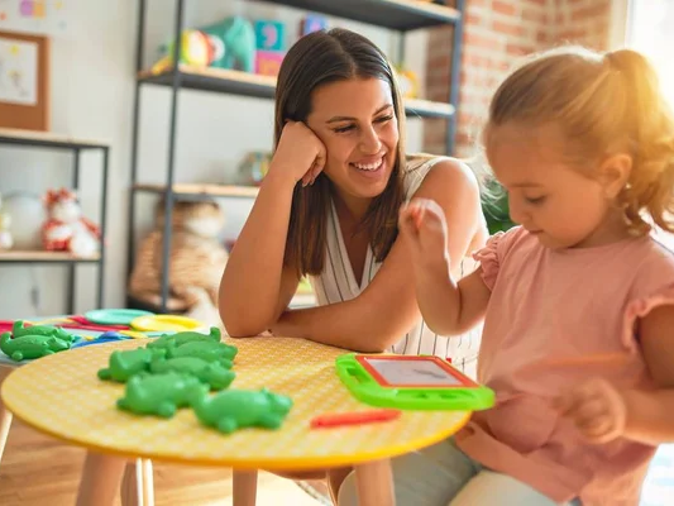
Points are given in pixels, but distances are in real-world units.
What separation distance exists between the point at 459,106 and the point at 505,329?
8.81 ft

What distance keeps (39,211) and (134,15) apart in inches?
33.8

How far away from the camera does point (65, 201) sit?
8.40 ft

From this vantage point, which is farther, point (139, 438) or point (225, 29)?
point (225, 29)

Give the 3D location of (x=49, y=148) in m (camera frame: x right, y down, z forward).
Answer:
(-1.06, -0.39, 2.75)

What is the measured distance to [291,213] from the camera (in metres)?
1.34

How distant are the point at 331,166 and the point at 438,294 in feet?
1.29

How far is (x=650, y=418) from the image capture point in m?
0.71

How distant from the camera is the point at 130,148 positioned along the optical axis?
9.56 ft

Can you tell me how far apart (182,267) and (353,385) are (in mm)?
2070

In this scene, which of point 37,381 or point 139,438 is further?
point 37,381

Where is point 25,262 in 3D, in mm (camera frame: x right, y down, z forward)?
(-1054, 32, 2520)

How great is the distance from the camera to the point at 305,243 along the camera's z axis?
1.32 metres

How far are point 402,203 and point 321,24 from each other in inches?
80.5

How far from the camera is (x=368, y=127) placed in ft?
3.96

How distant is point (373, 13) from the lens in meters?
3.24

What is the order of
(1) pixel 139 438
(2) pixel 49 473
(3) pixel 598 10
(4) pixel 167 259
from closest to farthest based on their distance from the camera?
(1) pixel 139 438
(2) pixel 49 473
(4) pixel 167 259
(3) pixel 598 10

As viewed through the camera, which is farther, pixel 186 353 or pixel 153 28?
pixel 153 28

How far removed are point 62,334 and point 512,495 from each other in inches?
30.0

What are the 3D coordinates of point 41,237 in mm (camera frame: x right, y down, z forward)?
(-1032, -55, 2592)

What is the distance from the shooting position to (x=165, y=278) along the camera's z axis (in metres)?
2.63

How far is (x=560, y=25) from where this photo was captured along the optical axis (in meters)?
3.69

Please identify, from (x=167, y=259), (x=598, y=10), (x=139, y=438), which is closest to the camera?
(x=139, y=438)
